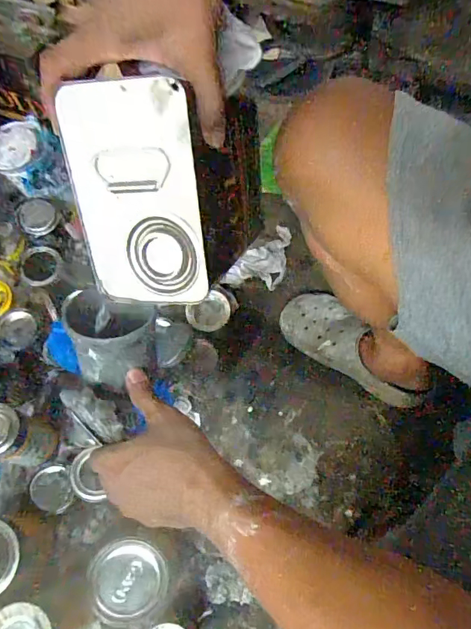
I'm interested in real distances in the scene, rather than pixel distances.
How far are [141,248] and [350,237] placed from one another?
0.667ft

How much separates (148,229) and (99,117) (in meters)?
0.084

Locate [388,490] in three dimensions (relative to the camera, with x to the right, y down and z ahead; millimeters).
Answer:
(257, 296, 695)

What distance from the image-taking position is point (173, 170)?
363mm

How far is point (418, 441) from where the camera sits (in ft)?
2.325

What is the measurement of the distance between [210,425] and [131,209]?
45.6 centimetres

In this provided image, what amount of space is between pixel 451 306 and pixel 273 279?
43.0 centimetres

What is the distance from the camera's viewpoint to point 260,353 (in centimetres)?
77.8

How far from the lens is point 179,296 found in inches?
15.53

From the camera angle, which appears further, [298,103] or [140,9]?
[140,9]

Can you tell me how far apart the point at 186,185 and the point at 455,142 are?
0.241 metres

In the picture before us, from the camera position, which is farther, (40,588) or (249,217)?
(40,588)

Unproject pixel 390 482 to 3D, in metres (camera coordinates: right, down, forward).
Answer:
(0.262, 0.284, 0.699)

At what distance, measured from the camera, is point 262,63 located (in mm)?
383

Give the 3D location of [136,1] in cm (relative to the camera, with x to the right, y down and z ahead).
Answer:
(-15.3, -49.3, 80.2)

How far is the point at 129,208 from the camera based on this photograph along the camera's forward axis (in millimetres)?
382

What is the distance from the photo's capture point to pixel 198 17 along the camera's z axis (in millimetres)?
795

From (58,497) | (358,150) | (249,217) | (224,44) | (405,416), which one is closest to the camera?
(224,44)

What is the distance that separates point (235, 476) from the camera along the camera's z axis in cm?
31.8

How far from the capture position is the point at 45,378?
756 millimetres

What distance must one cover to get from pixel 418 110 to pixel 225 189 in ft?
0.603

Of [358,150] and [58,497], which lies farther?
[58,497]

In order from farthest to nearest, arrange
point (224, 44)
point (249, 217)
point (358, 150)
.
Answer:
point (249, 217) → point (358, 150) → point (224, 44)
